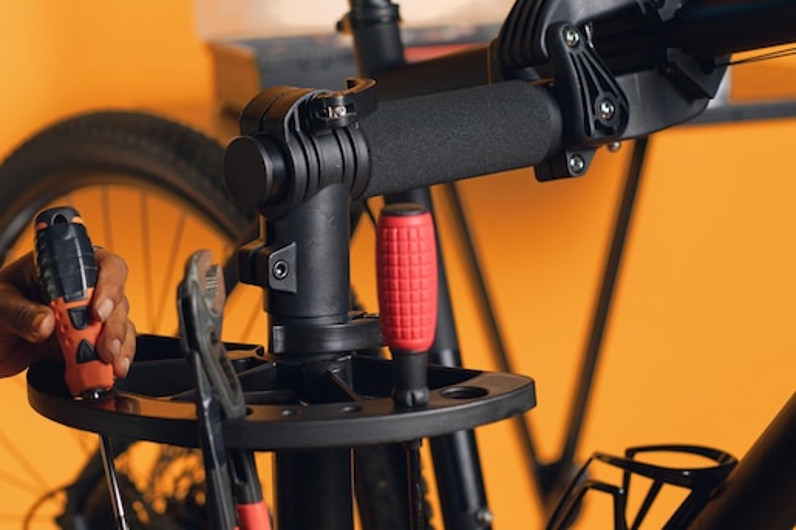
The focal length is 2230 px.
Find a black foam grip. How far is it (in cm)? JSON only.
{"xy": [459, 135], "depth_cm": 142.8}
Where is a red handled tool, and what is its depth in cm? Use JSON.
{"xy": [71, 298], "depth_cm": 138.6}
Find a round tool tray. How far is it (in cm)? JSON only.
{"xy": [277, 400], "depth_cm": 134.0}
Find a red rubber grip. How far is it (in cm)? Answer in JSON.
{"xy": [407, 277], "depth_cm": 123.3}
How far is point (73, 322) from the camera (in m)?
1.385
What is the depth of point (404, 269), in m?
1.233
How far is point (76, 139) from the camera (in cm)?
219.8
